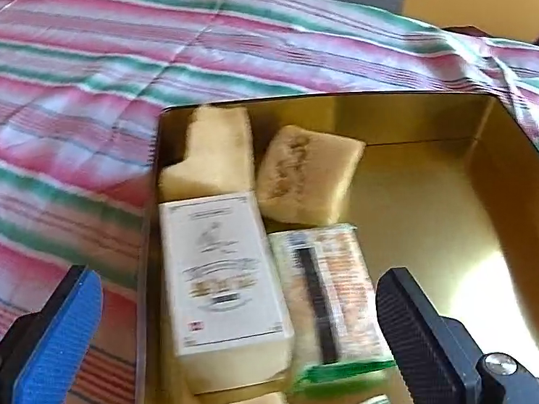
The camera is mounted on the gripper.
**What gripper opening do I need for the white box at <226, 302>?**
53 mm

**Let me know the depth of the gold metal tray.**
311 mm

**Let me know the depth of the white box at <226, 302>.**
197 mm

